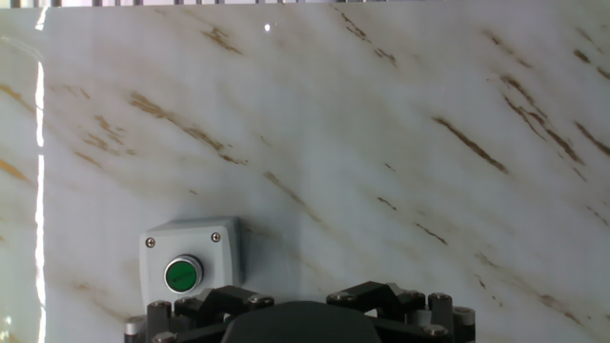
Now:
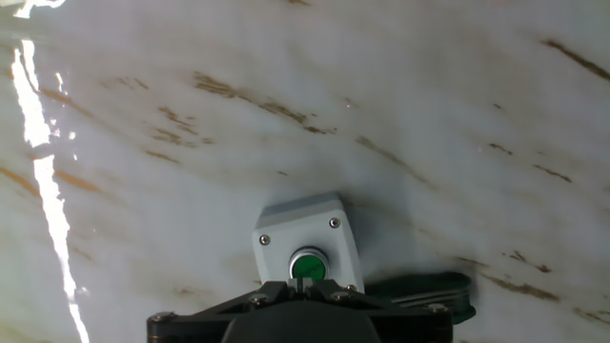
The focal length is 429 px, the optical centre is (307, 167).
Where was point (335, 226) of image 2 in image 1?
[216, 240]
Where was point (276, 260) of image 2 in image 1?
[156, 263]
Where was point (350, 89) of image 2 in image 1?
[264, 129]
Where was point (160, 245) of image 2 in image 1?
[69, 238]
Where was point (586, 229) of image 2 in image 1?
[456, 289]
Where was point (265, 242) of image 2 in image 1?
[150, 245]
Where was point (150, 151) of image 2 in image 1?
[78, 153]
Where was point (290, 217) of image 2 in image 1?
[180, 227]
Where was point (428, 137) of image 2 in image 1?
[326, 182]
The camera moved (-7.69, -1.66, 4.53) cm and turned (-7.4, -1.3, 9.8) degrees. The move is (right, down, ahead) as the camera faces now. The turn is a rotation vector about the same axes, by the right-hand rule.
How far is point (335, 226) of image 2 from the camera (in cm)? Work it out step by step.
Match in image 1: (216, 240)
Lens distortion: small
Without the rotation = (216, 240) rotated by (7.4, 1.3, -9.8) degrees = (236, 197)
Parallax in x = 236 - 335 = -99 px
Pixels from centre = 236 - 307 = -71 px
Depth = (focal length · move right - pixels from centre · move ahead) / parallax = (429 · (-7.69) - (-71) · 4.53) / (-99) = (-3299.01 - (-321.63)) / (-99) = -2977.38 / (-99) = 30.1 cm
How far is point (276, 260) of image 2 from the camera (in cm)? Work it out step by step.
Match in image 1: (156, 263)
Lens distortion: small
Without the rotation = (156, 263) rotated by (7.4, 1.3, -9.8) degrees = (183, 228)
Parallax in x = 183 - 276 = -93 px
Pixels from centre = 183 - 307 = -124 px
Depth = (focal length · move right - pixels from centre · move ahead) / parallax = (429 · (-7.69) - (-124) · 4.53) / (-93) = (-3299.01 - (-561.72)) / (-93) = -2737.29 / (-93) = 29.4 cm
